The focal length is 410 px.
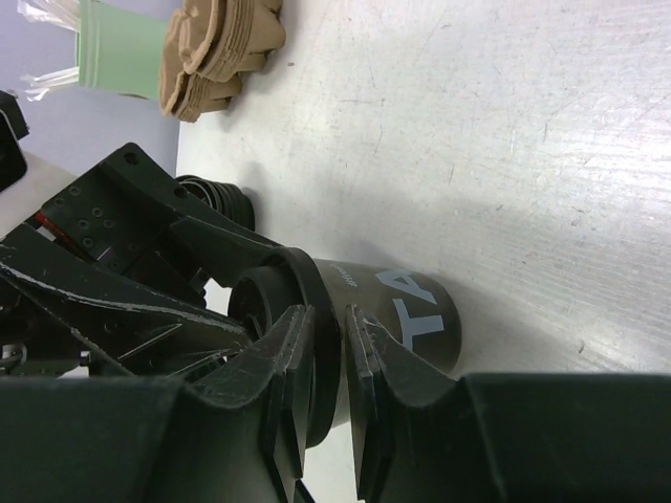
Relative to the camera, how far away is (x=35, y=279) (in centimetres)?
17.7

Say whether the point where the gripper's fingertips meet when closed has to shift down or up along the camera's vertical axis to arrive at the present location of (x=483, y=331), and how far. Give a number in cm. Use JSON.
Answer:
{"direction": "down", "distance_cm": 2.2}

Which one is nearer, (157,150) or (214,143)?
(214,143)

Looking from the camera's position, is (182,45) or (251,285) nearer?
(251,285)

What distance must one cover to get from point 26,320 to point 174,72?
0.338 meters

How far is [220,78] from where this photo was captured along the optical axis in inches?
15.41

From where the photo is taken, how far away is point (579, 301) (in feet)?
0.546

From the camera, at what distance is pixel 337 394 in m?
0.156

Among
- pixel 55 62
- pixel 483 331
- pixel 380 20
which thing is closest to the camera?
pixel 483 331

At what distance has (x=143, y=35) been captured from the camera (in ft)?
1.729

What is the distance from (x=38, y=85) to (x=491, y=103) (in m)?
0.602

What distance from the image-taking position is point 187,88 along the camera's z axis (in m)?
0.432

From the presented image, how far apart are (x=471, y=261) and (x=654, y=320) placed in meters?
0.081

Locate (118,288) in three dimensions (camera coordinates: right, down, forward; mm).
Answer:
(-96, 17, 185)

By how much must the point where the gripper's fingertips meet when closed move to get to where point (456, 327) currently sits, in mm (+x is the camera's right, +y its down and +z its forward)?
(66, 21, 61)

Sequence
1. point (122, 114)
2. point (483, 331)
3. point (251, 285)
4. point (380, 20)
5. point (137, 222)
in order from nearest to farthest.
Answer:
point (251, 285), point (483, 331), point (137, 222), point (380, 20), point (122, 114)

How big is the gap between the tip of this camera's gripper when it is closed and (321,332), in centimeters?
1.1

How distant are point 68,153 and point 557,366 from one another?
74.4cm

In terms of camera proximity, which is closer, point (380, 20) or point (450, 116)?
point (450, 116)

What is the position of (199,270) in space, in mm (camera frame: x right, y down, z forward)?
(-84, 13, 260)

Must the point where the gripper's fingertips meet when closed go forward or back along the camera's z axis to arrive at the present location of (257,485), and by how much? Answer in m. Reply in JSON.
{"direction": "back", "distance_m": 0.090}

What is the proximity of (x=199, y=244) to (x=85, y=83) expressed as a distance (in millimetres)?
441

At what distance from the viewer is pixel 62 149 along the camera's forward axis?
2.150 feet

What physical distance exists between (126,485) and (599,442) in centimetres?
3.4

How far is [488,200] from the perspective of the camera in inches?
7.97

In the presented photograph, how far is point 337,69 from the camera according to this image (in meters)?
0.312

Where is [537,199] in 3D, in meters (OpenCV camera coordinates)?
(0.090, -0.022, 0.182)
